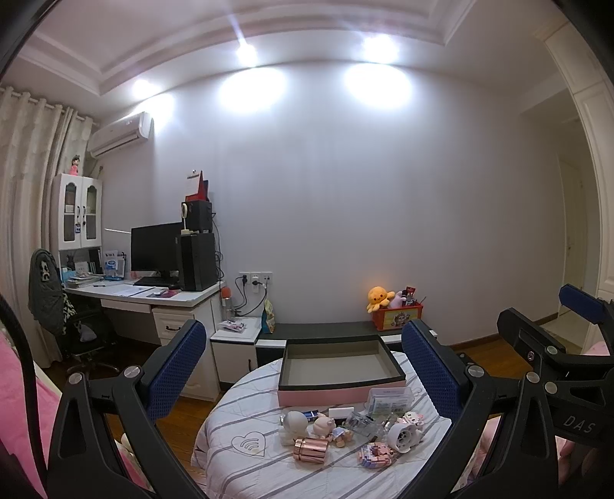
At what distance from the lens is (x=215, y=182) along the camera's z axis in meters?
1.613

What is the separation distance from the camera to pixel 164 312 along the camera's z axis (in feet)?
3.742

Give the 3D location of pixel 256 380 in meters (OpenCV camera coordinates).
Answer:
(-0.109, 0.312, 0.513)

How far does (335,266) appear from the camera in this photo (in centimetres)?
160.7

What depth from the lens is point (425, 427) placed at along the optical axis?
0.298m

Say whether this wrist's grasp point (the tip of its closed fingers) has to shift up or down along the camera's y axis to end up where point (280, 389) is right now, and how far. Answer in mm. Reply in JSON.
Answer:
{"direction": "down", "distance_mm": 239}

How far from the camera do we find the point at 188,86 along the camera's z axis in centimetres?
157.7

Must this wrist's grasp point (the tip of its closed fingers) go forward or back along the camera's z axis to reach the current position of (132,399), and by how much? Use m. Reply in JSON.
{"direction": "back", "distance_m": 0.082}

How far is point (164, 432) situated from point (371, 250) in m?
1.764

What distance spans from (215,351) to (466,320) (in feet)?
6.417

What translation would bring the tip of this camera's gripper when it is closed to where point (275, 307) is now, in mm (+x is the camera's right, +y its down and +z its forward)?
(-186, 355, 1520)

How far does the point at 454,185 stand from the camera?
1.519m

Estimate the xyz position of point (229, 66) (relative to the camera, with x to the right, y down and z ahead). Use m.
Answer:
(-0.610, -1.587, 1.474)

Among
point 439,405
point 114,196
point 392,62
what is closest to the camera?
point 439,405

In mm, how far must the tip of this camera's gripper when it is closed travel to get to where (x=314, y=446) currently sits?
293

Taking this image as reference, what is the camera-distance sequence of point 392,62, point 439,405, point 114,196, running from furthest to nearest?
point 114,196 → point 392,62 → point 439,405

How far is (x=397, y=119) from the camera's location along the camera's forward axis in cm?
151.3

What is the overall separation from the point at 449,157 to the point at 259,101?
1.575m

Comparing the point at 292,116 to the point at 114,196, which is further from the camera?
the point at 114,196

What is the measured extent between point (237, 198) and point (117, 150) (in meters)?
1.509

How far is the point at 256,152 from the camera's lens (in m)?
1.584

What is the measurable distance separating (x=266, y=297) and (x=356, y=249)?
0.709m

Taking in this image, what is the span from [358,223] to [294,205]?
45.5 cm

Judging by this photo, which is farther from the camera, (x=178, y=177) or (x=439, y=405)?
(x=178, y=177)

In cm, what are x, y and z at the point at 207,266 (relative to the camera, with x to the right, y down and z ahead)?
(-61.4, 9.1, 145.7)

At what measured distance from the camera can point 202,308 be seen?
1267 millimetres

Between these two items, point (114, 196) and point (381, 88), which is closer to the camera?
point (381, 88)
